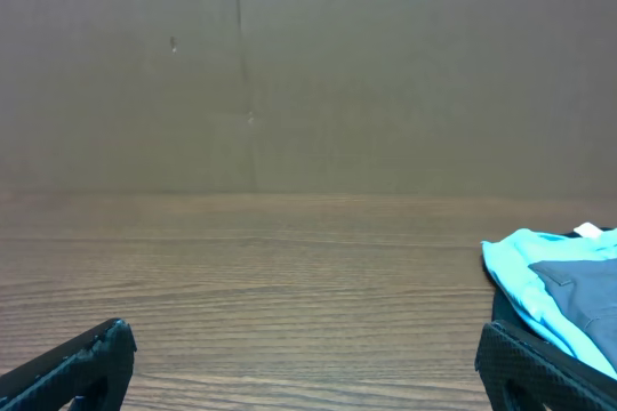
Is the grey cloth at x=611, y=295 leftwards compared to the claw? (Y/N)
N
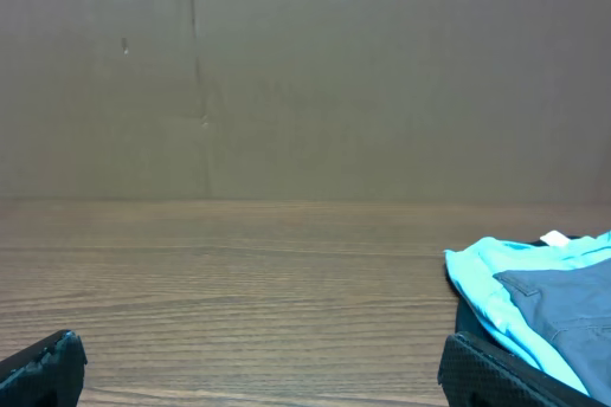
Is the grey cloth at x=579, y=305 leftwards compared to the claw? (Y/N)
N
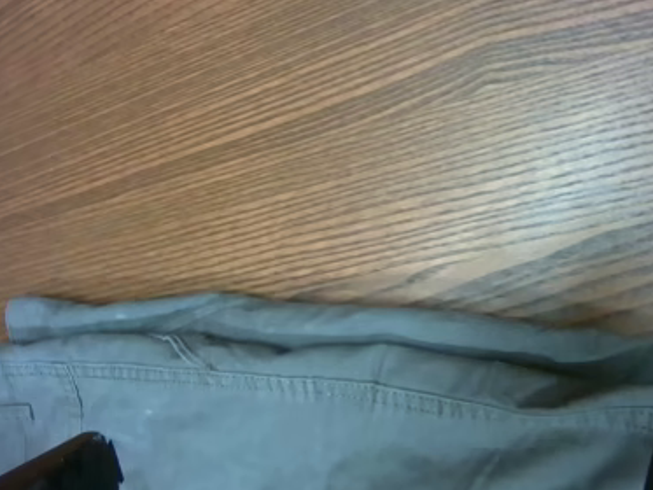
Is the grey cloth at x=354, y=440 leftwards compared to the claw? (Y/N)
Y
